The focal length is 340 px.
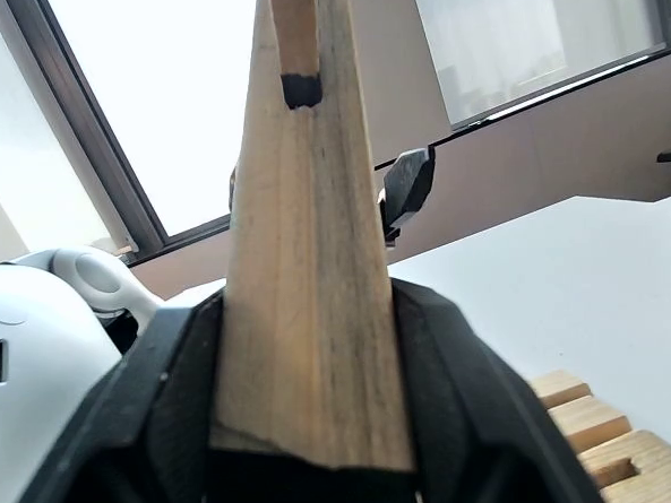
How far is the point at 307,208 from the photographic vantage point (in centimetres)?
9.5

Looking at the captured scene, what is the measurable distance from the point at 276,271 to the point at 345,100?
58 mm

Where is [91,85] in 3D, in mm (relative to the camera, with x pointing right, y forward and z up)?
(-858, 1194, 584)

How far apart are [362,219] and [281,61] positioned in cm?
5.4

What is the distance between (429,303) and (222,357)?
5.0 cm

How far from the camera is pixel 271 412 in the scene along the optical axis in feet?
0.242

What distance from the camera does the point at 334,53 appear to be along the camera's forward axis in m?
0.114

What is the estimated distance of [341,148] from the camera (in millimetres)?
101

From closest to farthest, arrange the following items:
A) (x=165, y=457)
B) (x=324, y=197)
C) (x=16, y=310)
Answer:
(x=165, y=457) → (x=324, y=197) → (x=16, y=310)

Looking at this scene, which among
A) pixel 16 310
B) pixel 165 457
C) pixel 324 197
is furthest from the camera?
pixel 16 310

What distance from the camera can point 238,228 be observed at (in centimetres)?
9.5

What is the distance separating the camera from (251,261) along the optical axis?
9.0 cm

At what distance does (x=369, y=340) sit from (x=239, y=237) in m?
0.045

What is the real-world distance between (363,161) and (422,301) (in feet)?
0.149

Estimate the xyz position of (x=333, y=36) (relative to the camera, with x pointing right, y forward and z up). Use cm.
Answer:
(-0.1, 11.7, 7.1)

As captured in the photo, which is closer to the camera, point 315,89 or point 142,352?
point 142,352

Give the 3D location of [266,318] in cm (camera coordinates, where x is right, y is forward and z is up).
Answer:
(-1.7, 8.3, -1.6)

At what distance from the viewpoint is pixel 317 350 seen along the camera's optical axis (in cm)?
7.8

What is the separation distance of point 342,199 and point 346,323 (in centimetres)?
3.5

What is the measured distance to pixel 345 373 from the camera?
2.99 inches

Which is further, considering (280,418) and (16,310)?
(16,310)

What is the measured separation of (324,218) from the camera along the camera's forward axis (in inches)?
3.67
